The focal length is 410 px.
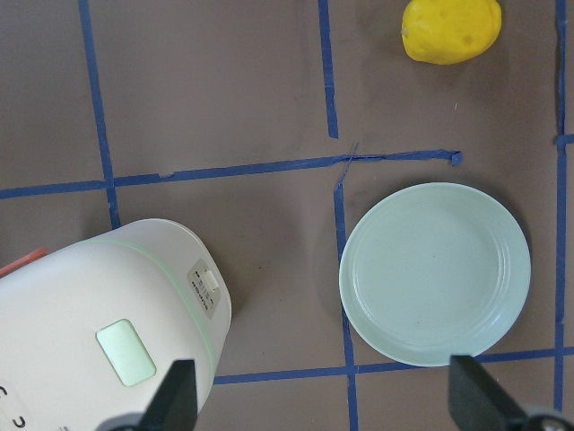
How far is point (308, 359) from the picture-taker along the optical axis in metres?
0.48

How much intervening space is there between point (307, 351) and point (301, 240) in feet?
0.43

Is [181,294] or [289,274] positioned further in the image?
[289,274]

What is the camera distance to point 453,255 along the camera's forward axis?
45.2cm

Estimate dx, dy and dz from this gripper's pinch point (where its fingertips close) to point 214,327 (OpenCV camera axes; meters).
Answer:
(-0.076, 0.037, 0.191)

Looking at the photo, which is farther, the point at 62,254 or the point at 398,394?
the point at 398,394

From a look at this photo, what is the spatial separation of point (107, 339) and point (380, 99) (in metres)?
0.34

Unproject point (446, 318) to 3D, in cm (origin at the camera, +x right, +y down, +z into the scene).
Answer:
(17.2, 11.8, 46.3)

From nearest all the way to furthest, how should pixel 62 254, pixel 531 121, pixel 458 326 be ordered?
pixel 62 254, pixel 531 121, pixel 458 326

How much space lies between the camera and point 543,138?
43.7 centimetres

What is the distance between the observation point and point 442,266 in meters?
0.45

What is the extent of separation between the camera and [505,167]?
44.3 centimetres

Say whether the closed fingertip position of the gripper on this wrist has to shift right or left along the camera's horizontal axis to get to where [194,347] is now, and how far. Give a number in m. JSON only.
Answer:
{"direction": "left", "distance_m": 0.081}

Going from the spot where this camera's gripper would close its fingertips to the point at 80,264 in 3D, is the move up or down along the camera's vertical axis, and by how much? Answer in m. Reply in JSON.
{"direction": "up", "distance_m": 0.025}

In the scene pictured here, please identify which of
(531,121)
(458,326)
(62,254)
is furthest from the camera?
(458,326)

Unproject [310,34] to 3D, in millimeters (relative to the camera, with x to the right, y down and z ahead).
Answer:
(19, -182, 424)

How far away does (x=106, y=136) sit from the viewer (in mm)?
442

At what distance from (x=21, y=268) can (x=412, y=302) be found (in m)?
0.37

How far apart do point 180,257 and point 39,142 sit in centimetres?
23.0

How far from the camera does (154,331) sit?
284 mm

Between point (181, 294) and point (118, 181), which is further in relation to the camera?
point (118, 181)

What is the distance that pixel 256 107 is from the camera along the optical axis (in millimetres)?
436

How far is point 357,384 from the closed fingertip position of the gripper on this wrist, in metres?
0.36

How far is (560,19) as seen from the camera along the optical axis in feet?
1.37

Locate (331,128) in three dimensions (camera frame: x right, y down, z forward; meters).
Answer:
(0.041, -0.089, 0.439)

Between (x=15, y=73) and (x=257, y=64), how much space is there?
0.835 ft

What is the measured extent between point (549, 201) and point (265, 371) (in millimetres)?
368
